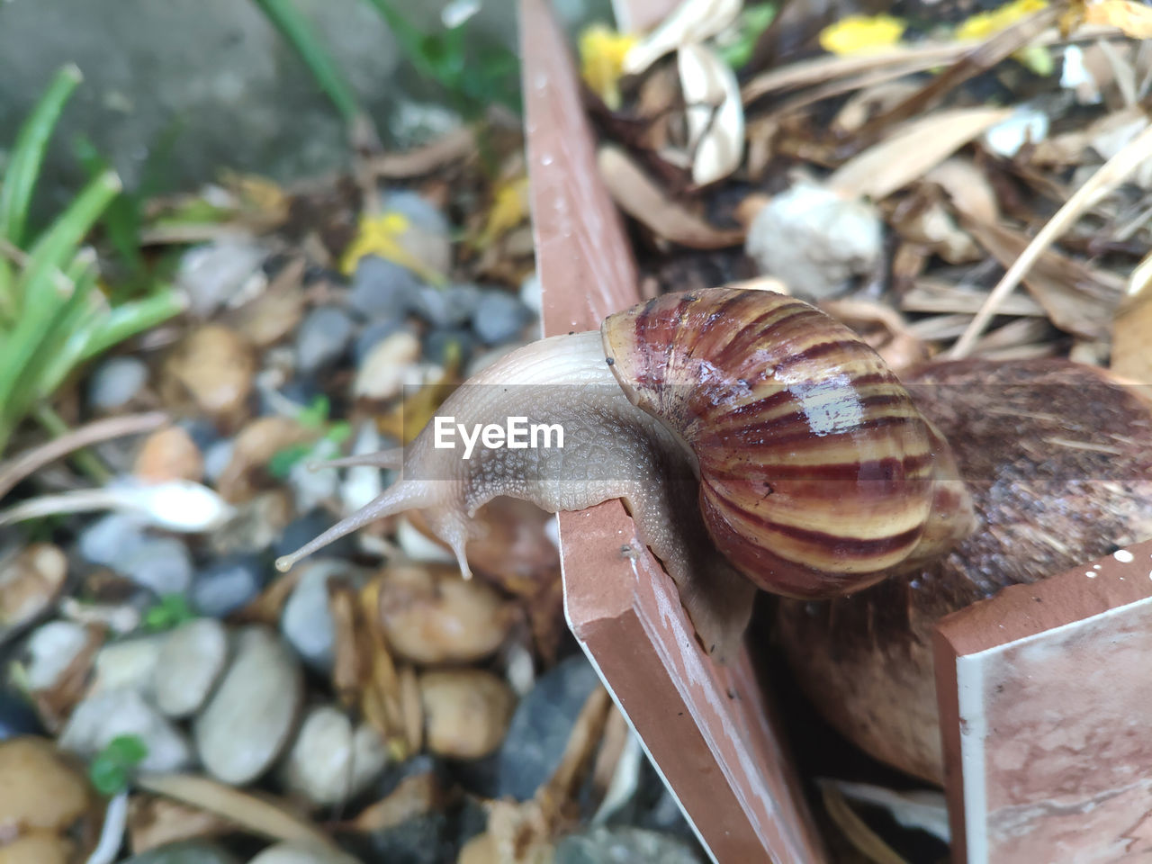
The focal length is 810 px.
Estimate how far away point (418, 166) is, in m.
0.32
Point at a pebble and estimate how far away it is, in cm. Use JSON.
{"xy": [250, 710], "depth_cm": 17.9}
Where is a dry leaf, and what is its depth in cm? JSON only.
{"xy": [235, 806], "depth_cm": 17.0}
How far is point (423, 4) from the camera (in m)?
0.31
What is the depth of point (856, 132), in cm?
22.0
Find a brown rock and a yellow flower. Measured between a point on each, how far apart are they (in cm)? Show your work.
Brown rock: pixel (441, 616), depth: about 18.5 cm
Yellow flower: pixel (386, 246), depth: about 27.9 cm
Difference across the image: about 11.1 cm
Depth difference = 27.9 - 18.5 = 9.4 cm
Total distance = sqrt(difference across the image^2 + depth difference^2) = sqrt(11.1^2 + 9.4^2) = 14.5 cm
